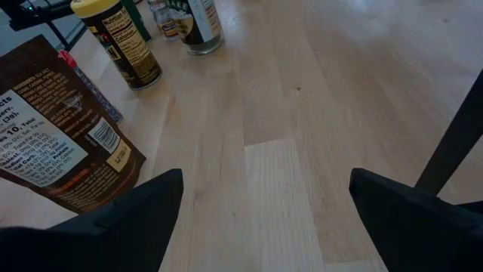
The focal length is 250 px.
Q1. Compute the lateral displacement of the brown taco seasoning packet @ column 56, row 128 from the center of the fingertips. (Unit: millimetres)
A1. 134 mm left.

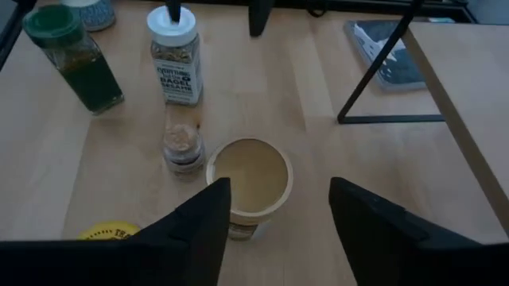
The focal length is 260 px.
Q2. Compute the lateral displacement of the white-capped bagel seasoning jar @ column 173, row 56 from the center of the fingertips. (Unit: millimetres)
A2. 93 mm left.

